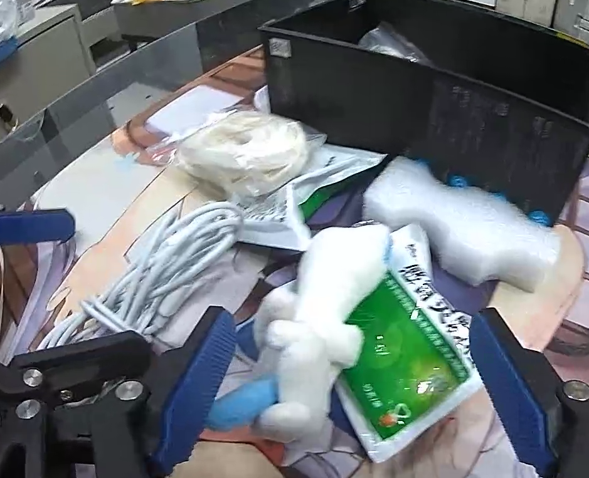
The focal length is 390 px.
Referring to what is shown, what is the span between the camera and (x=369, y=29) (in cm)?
26.1

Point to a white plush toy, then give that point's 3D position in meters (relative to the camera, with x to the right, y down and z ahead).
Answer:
[326, 315], at (0.010, 0.025, 0.126)

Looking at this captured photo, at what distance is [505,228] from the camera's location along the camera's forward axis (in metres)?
0.148

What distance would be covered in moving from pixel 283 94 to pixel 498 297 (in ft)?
0.524

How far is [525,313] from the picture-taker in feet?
0.475

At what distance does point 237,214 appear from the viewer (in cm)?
16.7

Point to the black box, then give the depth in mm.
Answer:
(433, 108), 157 mm

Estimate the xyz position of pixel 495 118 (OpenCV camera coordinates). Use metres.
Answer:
(0.083, -0.050, 0.139)

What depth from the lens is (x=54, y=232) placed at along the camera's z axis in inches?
7.52

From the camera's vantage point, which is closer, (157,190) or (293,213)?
(293,213)

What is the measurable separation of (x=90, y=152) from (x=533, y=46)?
0.323m

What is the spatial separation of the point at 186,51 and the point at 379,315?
1.410 feet

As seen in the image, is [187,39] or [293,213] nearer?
[293,213]

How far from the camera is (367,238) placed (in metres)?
0.145

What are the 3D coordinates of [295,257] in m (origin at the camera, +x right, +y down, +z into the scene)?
(0.001, 0.009, 0.179)

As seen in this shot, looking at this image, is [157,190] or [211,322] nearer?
[211,322]

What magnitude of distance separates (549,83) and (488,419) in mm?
213

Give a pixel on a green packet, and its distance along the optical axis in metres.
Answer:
(409, 358), 0.130 metres

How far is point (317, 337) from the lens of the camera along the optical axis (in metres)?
0.112

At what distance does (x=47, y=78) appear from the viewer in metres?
0.583
